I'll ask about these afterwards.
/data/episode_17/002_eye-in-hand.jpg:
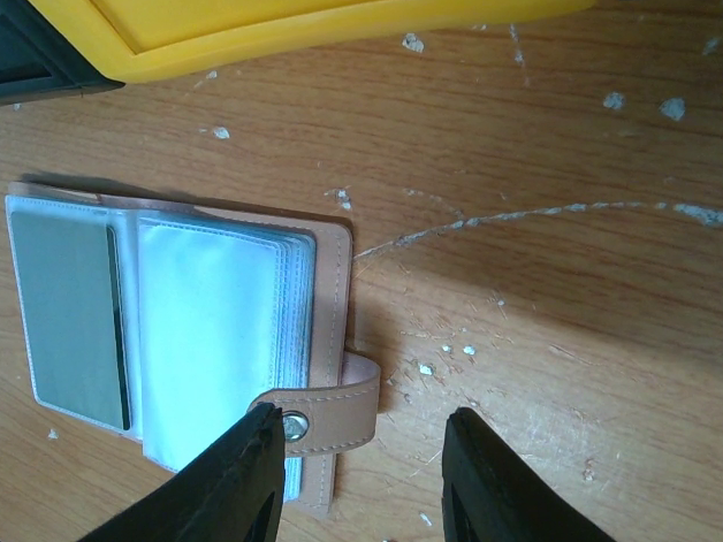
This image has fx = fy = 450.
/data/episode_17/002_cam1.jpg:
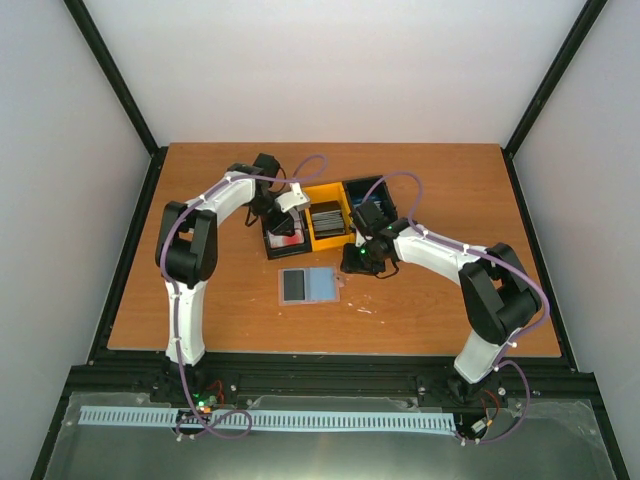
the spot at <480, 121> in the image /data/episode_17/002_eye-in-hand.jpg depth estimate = 117 millimetres
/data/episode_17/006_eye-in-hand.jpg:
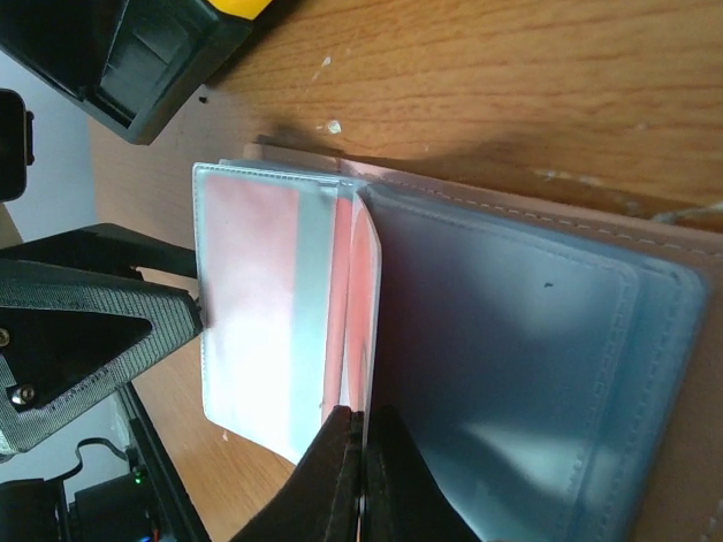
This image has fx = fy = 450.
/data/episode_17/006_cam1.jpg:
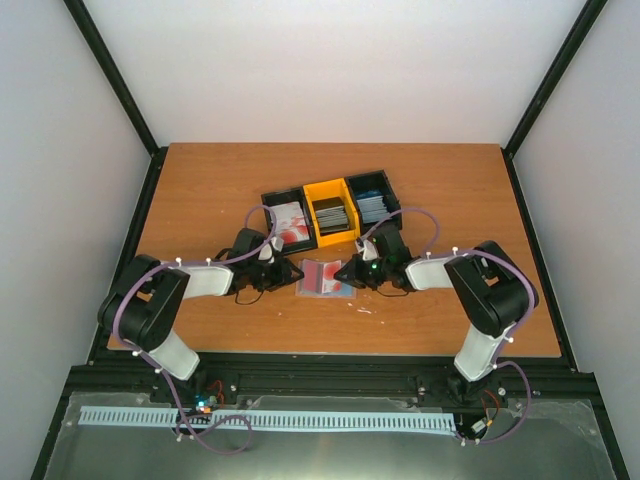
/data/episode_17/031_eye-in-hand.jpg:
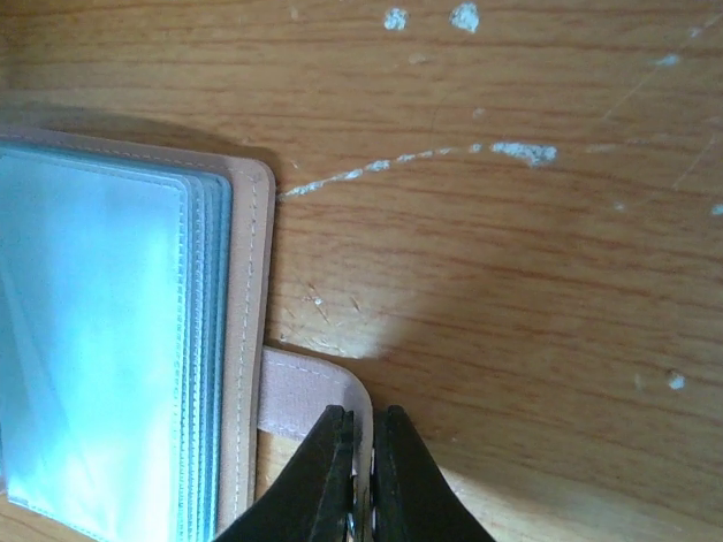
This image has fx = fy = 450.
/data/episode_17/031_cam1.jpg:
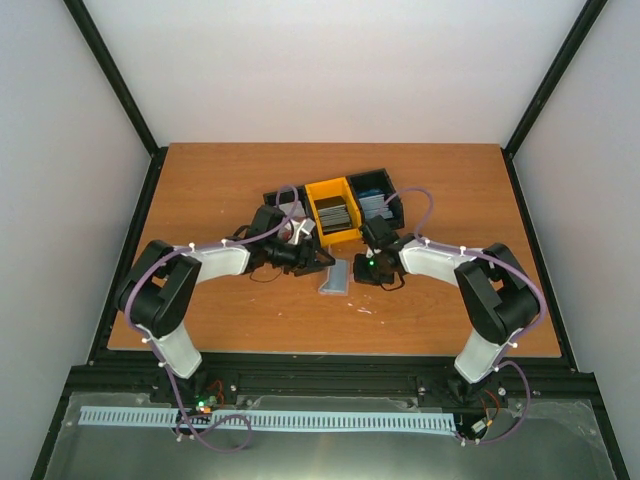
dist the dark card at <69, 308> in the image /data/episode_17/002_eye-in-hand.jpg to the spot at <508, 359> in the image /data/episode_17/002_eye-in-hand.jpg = 166 millimetres
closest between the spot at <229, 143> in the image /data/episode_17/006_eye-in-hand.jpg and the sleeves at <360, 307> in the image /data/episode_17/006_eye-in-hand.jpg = the sleeves at <360, 307> in the image /data/episode_17/006_eye-in-hand.jpg
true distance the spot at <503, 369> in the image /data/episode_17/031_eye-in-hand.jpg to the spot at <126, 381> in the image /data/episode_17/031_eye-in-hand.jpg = 84 millimetres
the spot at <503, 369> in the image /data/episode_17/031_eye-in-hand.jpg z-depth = 87 millimetres
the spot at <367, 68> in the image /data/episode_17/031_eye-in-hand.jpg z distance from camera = 83 millimetres
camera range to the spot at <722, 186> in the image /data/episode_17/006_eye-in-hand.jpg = 58 millimetres
